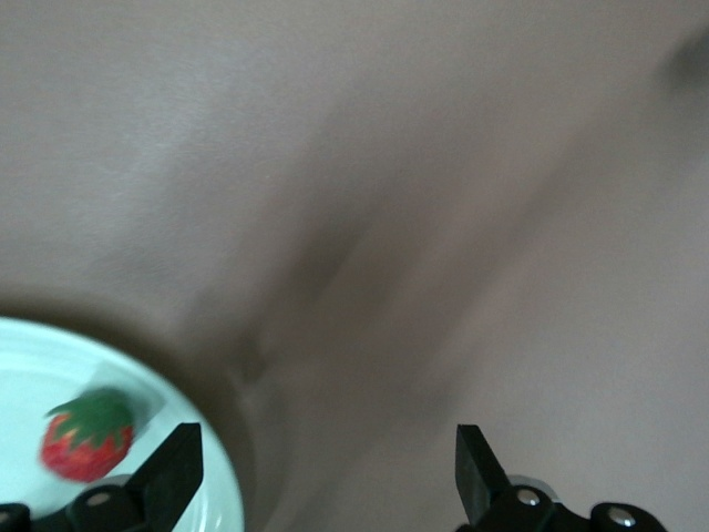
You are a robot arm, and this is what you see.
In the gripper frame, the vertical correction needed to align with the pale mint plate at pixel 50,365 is 2.5 cm up.
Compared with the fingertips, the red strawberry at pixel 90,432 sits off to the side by 8.9 cm to the left.
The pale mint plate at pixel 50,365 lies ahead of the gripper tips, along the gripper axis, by 0.6 cm.
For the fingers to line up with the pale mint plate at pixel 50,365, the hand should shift 11.1 cm to the left.
